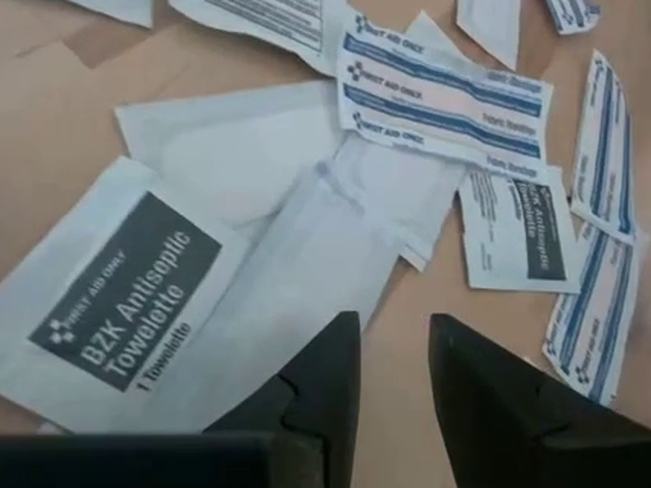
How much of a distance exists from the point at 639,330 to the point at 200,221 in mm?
179

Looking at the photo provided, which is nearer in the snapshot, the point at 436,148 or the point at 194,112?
the point at 194,112

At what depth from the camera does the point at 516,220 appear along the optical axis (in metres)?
0.172

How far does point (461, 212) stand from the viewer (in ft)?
0.525

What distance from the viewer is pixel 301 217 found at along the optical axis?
130 mm

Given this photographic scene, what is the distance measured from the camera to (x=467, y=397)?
7.9 cm

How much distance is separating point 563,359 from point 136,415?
13.7 cm

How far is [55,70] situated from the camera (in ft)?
0.361

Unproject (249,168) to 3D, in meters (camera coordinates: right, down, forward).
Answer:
(-0.019, -0.019, 0.127)

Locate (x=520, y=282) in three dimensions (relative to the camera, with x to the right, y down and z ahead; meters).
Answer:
(0.067, 0.013, 0.165)

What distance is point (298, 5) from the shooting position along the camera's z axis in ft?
0.482

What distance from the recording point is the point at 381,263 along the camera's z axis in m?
0.138

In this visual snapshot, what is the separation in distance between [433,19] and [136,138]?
120mm

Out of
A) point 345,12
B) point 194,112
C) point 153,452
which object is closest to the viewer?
point 153,452

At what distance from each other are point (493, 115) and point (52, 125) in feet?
0.457

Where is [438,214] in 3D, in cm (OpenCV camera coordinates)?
(3.6, -0.9, 15.4)

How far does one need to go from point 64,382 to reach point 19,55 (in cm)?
6.9

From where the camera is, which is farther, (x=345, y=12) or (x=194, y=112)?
(x=345, y=12)

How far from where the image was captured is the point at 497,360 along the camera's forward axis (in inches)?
3.11

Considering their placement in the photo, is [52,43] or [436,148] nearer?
[52,43]

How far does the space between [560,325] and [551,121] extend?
0.283 feet

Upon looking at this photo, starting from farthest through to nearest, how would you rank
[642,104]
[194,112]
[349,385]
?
[642,104], [194,112], [349,385]

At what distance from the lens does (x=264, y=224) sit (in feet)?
0.408
